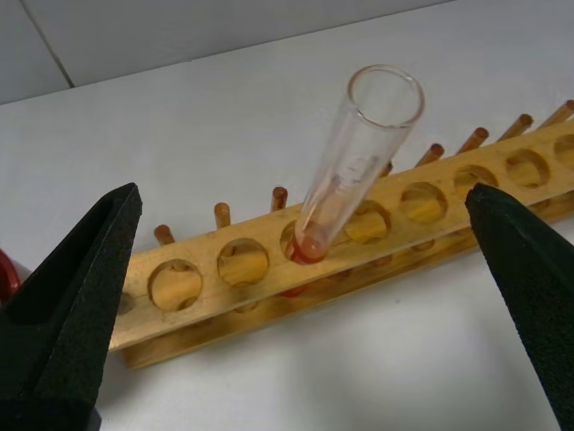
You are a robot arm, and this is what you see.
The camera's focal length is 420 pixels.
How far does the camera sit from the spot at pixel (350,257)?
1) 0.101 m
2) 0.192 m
2
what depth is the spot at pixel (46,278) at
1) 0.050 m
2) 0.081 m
2
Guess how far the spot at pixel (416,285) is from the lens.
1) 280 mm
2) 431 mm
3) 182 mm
1
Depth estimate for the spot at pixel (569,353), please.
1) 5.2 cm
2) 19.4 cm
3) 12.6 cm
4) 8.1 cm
4
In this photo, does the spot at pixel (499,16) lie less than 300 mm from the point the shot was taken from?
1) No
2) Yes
1
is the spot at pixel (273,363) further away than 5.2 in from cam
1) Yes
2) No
1
